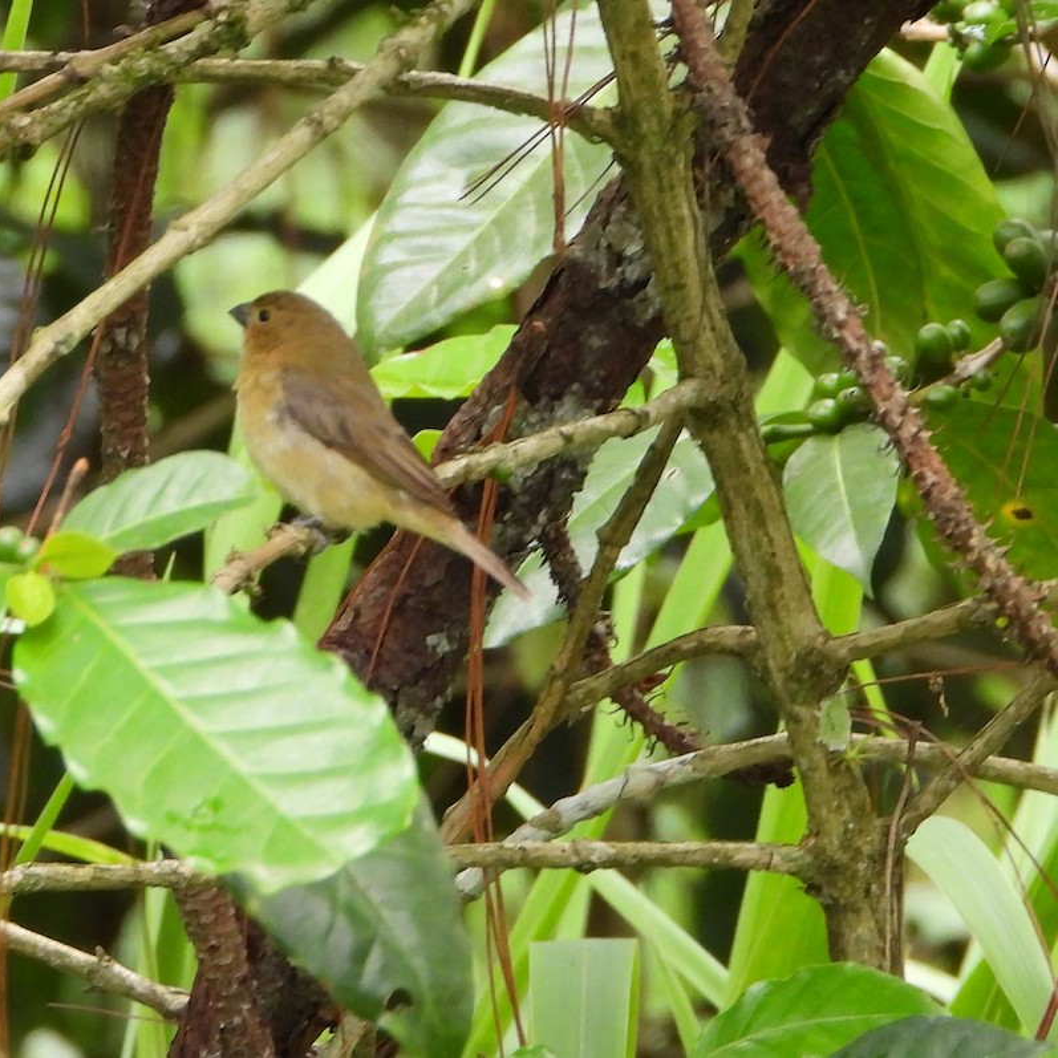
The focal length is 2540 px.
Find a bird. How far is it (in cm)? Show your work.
Location: (336, 430)
Endpoints: (231, 309), (525, 599)
Size in the image = sqrt((525 - 231)^2 + (599 - 309)^2) = 413 px
Real size: about 8.3 cm
Depth = focal length * real size / size in the image = 2540 * 8.3 / 413 = 51.0 cm
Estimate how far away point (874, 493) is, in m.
0.365
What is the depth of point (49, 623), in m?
0.283
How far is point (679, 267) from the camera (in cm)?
34.4
